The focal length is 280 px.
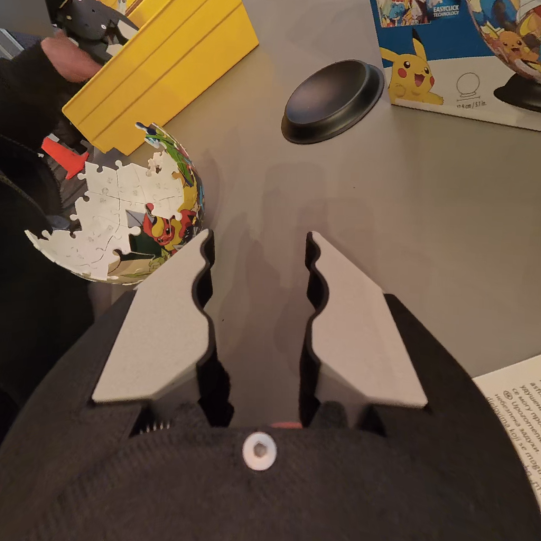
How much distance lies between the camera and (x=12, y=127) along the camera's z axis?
0.396 m

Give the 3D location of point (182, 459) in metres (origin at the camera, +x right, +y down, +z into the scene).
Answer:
(-0.015, 0.033, 0.049)

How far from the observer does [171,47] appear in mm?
347

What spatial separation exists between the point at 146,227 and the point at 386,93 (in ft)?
0.680

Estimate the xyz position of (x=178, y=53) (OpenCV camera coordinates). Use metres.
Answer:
(-0.123, -0.290, 0.355)

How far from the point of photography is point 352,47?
26.4 centimetres

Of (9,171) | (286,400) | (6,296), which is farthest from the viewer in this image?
(9,171)

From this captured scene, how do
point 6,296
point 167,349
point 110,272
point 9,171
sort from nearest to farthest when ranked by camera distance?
1. point 167,349
2. point 110,272
3. point 6,296
4. point 9,171

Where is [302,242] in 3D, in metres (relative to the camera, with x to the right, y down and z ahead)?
(0.022, -0.020, 0.194)

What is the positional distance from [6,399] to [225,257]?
19.2cm

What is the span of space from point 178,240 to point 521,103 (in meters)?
0.209

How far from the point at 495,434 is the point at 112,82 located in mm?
486

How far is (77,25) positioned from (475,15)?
48.6 cm

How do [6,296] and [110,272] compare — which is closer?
[110,272]

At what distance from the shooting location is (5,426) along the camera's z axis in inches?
7.82

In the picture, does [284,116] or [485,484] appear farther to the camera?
[284,116]

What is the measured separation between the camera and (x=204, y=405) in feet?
0.575

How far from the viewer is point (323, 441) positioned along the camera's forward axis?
2.07 inches

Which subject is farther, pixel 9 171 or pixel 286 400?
pixel 9 171

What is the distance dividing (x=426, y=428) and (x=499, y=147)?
167 millimetres

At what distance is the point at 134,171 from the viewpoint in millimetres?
261

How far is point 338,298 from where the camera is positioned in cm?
9.2

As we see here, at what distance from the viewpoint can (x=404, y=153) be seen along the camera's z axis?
0.604ft
